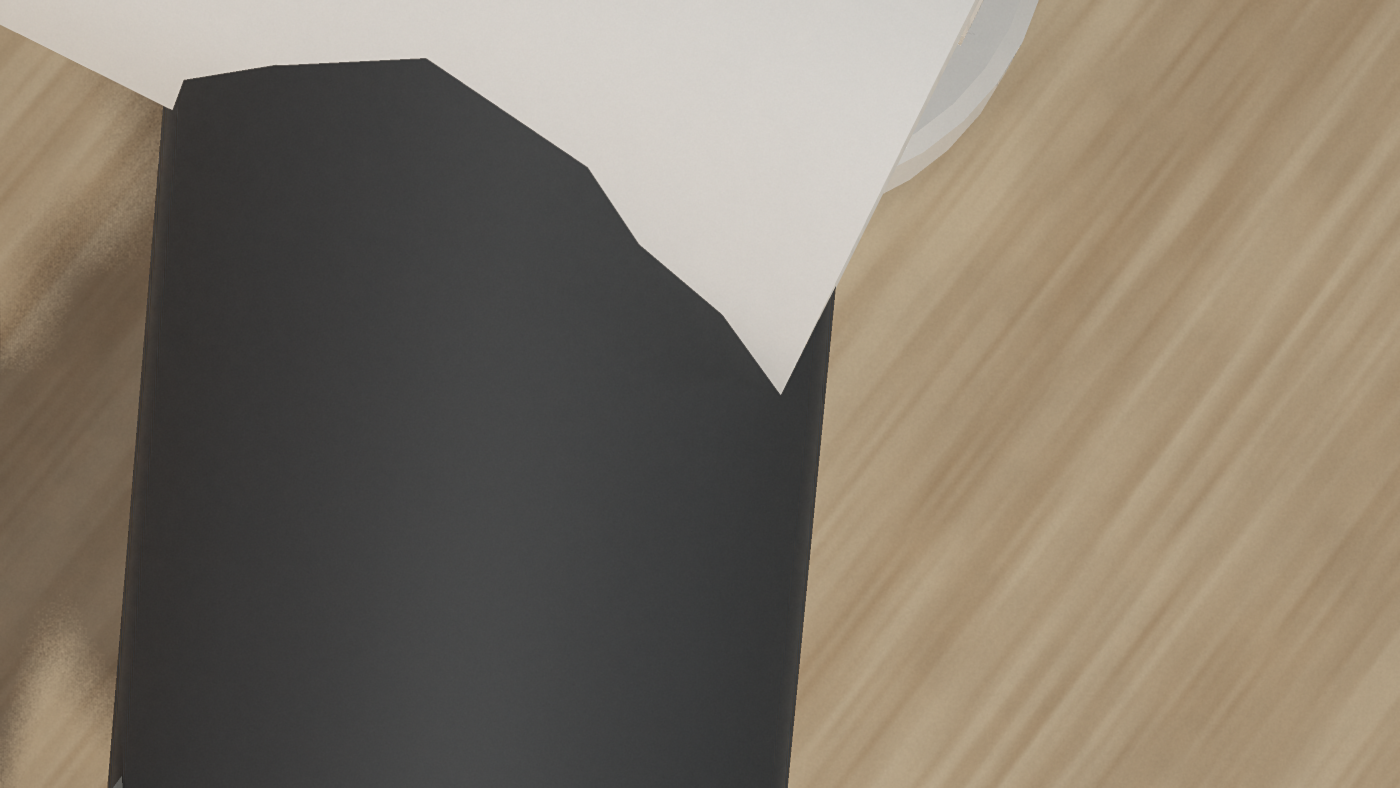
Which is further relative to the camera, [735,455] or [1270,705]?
[1270,705]

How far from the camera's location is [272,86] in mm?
336

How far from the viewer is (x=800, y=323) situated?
0.33m

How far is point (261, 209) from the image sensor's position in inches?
13.26

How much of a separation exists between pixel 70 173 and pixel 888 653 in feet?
0.72

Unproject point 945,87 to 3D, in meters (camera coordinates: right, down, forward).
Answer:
(0.055, -0.069, 0.720)

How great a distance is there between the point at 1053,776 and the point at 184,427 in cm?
41.6

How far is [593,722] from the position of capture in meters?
0.34

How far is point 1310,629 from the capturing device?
0.74 metres

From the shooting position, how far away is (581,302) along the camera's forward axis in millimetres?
332

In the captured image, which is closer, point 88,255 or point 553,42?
point 553,42

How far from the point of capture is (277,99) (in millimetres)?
335

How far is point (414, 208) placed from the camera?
1.082ft

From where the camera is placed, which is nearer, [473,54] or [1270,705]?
[473,54]

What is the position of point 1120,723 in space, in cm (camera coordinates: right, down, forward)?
(9.6, 7.5, 73.3)

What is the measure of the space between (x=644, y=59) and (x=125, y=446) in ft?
1.42

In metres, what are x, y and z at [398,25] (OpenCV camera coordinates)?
(-0.031, -0.038, 0.327)

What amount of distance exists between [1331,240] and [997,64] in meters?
0.10

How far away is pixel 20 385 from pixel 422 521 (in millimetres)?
421

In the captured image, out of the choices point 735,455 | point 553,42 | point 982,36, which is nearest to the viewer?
point 553,42

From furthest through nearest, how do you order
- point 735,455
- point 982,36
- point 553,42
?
1. point 982,36
2. point 735,455
3. point 553,42

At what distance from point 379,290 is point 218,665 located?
44mm

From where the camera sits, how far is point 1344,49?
76.3 centimetres
